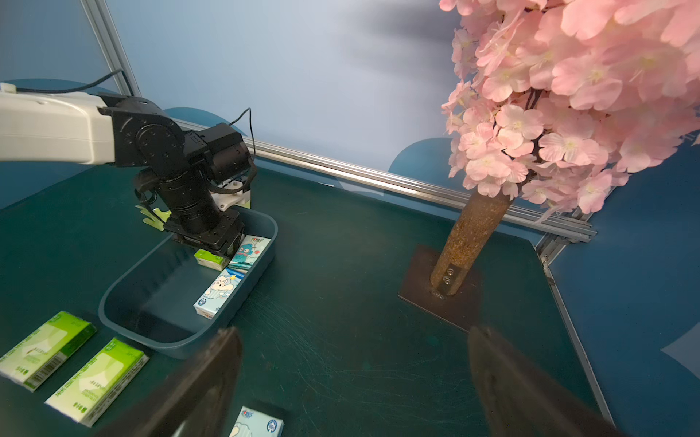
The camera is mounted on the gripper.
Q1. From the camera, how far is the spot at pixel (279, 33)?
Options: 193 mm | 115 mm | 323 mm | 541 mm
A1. 541 mm

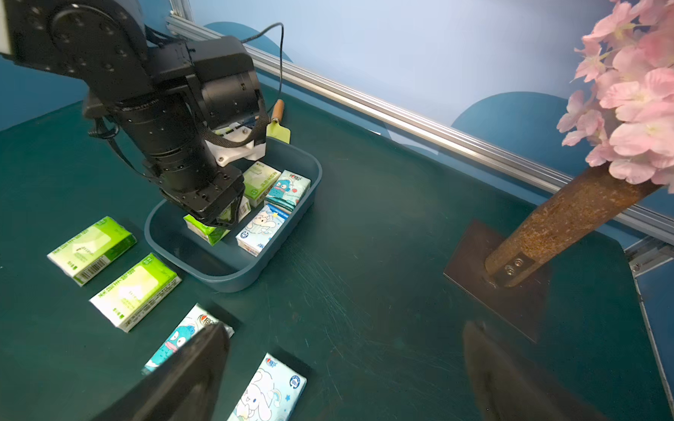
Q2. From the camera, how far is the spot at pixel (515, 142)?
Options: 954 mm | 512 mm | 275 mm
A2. 512 mm

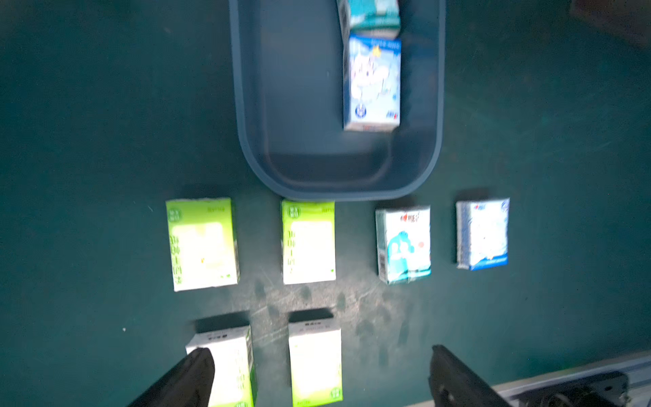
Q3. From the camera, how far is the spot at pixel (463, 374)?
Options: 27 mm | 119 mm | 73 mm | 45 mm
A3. 73 mm

